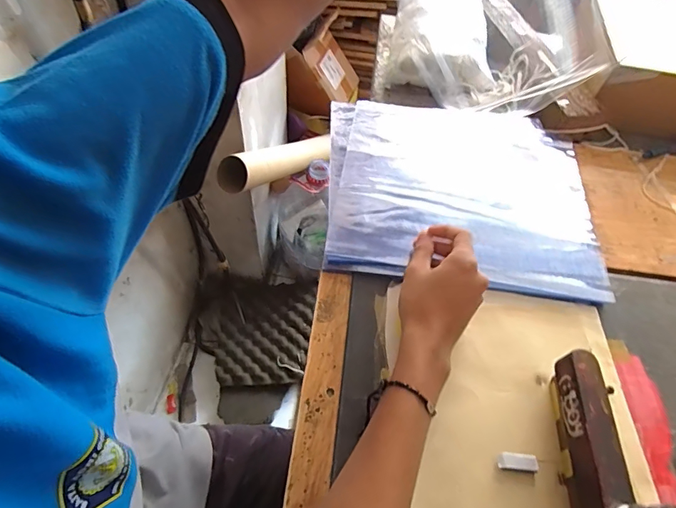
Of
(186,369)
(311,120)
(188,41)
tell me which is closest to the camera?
(188,41)

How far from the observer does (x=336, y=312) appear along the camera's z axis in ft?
1.40

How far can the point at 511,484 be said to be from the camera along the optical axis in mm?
340

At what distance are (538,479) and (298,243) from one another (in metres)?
1.01

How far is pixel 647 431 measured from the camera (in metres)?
0.38

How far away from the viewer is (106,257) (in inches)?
10.02

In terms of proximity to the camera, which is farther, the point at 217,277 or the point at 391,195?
the point at 217,277

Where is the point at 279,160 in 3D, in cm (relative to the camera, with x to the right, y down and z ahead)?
(-14.0, -22.4, 100.5)

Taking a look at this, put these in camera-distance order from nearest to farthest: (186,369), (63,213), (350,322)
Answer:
(63,213) < (350,322) < (186,369)

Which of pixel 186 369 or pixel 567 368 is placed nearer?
pixel 567 368

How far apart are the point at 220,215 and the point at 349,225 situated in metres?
0.75

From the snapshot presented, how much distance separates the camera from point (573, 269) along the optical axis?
1.517 feet

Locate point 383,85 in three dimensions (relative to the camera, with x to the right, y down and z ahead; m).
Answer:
(0.076, -0.277, 0.690)

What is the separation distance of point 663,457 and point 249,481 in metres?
0.48

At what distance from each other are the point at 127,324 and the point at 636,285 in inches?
37.44

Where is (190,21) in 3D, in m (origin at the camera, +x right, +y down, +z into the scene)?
(-0.086, -0.134, 0.242)

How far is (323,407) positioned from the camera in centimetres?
37.4

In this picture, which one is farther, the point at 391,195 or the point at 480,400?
the point at 391,195

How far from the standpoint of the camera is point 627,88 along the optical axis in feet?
1.98

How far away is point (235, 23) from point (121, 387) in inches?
38.52

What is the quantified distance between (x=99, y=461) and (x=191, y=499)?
31.9 centimetres

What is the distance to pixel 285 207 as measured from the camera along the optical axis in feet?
4.64

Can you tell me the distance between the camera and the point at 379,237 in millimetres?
473
